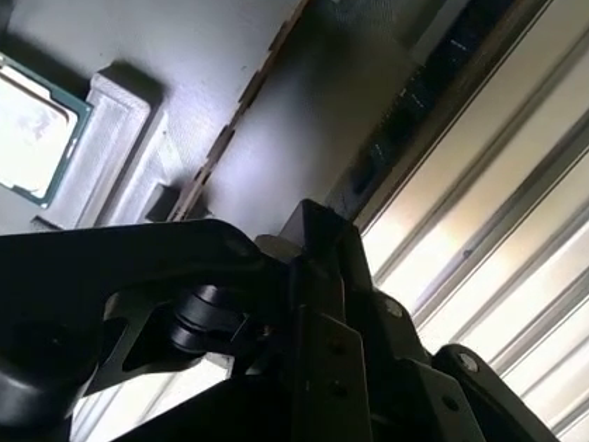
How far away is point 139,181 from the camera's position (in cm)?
17.2

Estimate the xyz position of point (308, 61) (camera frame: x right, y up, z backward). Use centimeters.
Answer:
(0.4, 4.5, -16.0)

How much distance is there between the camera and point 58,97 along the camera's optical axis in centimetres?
15.6

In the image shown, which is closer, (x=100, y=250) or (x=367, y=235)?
(x=100, y=250)

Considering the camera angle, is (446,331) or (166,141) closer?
(166,141)

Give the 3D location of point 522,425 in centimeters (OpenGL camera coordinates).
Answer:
(4.0, -3.6, -9.5)

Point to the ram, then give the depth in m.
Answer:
(253, 89), 0.162 m

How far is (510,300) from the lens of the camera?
196 mm

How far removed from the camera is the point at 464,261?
19.1 cm

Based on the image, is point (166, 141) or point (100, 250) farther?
point (166, 141)

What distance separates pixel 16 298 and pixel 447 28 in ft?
0.420

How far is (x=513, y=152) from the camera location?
6.86 inches

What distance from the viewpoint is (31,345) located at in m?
0.069

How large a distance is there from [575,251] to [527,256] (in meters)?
0.016

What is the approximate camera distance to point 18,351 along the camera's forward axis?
0.067 meters

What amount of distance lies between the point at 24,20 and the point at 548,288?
186mm

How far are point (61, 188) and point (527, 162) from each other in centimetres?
14.4

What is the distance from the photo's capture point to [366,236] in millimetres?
188
